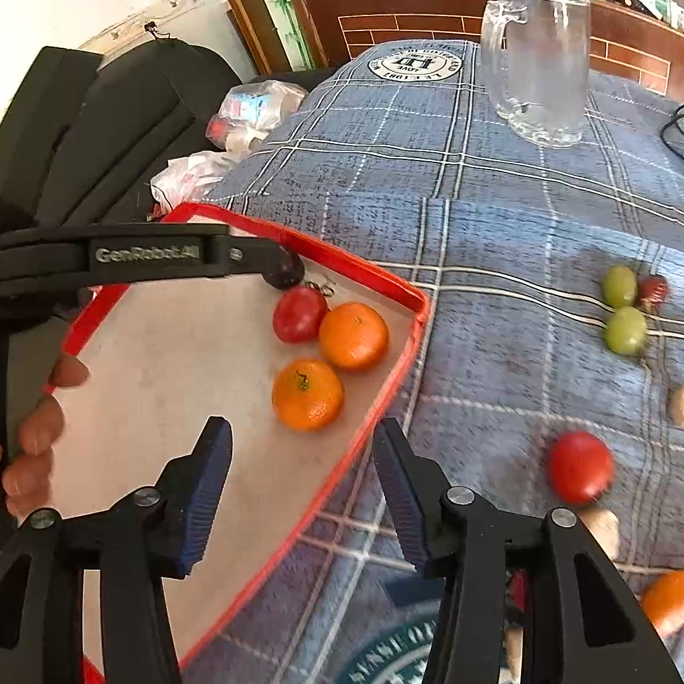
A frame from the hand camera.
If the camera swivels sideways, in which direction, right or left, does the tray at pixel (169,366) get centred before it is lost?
left
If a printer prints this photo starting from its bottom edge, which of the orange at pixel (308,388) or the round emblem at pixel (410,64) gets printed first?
the orange
